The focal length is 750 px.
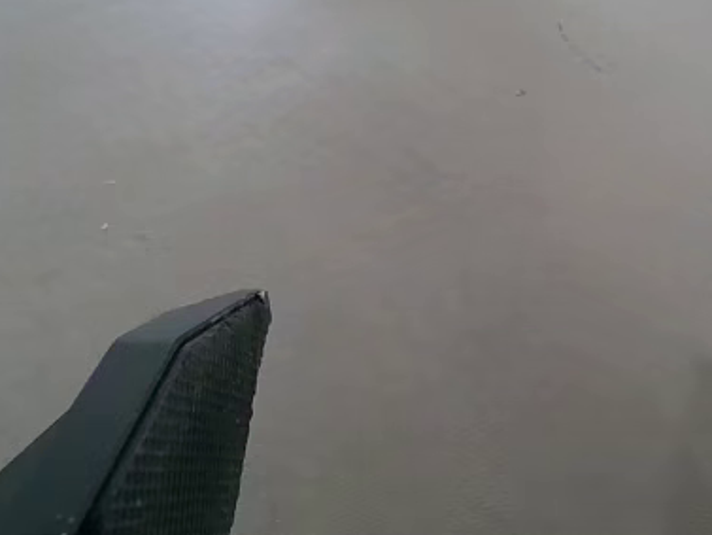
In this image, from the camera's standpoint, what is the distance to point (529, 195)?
134 mm

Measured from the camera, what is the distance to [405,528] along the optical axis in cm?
9.7

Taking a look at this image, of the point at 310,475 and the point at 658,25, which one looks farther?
the point at 658,25

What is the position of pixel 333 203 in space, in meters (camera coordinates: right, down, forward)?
(-0.004, -0.012, 0.138)

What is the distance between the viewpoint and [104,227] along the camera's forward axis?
13.8 centimetres

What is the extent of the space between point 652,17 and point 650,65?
20mm

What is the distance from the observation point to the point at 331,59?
0.556 ft

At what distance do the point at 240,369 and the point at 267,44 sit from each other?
0.106 metres

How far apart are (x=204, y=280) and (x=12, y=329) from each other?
30 mm

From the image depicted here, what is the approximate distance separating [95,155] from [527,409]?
3.86 inches

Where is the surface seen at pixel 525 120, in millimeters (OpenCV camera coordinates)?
(35, -30, 149)

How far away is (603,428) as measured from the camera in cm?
10.2

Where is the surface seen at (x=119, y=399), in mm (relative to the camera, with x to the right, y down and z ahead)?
(-21, 12, 70)

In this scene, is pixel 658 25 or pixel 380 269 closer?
pixel 380 269

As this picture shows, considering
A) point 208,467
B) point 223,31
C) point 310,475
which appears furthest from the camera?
point 223,31

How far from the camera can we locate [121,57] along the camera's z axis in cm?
17.5

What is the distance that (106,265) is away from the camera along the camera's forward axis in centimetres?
13.2

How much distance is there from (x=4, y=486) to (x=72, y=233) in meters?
0.080

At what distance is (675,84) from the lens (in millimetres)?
153

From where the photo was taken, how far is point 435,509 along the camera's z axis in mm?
98

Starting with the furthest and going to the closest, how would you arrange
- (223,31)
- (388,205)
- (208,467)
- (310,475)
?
1. (223,31)
2. (388,205)
3. (310,475)
4. (208,467)

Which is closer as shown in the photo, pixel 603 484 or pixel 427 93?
pixel 603 484
